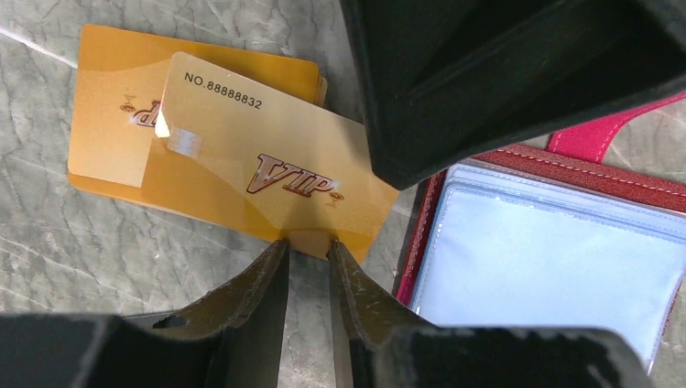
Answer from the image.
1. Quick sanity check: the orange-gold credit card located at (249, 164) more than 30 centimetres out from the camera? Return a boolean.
False
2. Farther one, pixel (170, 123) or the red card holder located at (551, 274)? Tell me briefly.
The red card holder located at (551, 274) is farther.
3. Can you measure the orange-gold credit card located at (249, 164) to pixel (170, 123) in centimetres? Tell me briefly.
Somewhere around 2.8 centimetres.
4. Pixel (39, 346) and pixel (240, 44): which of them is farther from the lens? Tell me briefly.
Looks like pixel (240, 44).
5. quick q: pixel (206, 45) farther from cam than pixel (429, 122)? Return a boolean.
True
